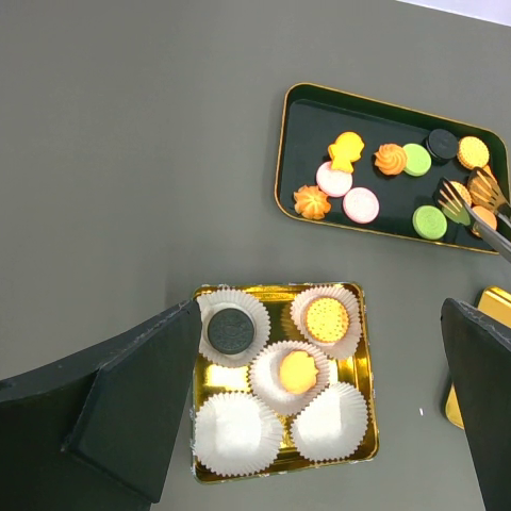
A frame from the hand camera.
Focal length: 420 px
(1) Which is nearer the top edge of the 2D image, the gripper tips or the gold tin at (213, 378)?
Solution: The gripper tips are nearer the top of the 2D image than the gold tin at (213, 378).
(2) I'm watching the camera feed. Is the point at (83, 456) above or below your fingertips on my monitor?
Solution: The point at (83, 456) appears below the fingertips in the frame.
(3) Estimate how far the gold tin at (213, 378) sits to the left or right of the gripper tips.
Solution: About 10.1 cm to the left, I think.
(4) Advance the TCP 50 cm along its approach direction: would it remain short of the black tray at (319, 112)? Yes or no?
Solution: no
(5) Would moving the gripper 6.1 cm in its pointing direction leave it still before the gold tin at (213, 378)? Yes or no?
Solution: yes
